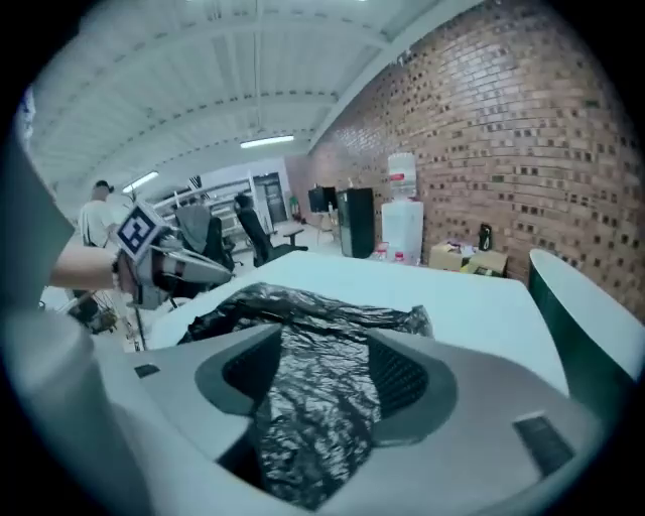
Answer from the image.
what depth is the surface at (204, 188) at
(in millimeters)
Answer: 2727 mm
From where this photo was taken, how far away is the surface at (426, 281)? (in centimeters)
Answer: 30.4 cm
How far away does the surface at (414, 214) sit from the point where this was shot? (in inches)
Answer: 46.7 in
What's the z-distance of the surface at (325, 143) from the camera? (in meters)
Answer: 2.679 m
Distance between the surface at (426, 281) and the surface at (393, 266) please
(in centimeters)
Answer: 10.6 cm
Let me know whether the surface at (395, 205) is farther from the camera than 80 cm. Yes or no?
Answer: Yes
